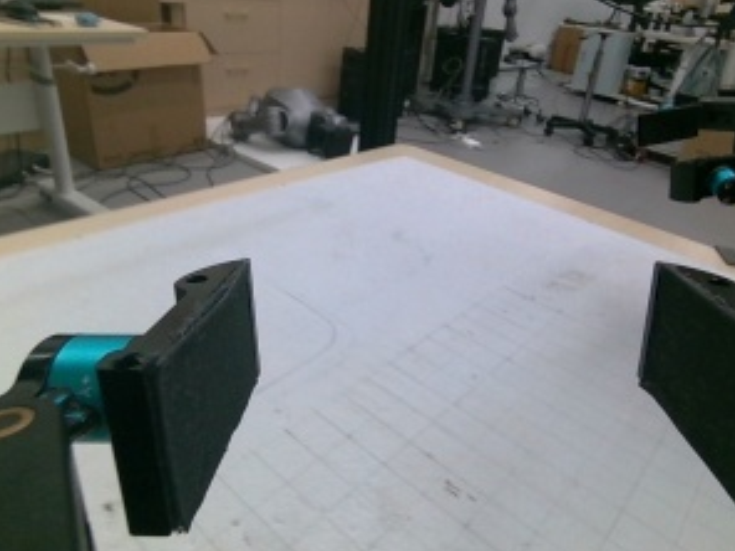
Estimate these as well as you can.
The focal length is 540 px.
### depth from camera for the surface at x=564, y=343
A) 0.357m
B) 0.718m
A

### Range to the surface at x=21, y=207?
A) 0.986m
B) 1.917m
B

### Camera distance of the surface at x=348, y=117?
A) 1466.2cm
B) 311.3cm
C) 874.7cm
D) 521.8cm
B

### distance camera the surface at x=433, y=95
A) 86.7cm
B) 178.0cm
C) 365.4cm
C

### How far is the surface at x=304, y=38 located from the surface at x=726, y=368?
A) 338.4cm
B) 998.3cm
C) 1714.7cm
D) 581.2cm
A

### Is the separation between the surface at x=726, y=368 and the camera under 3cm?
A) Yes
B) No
B

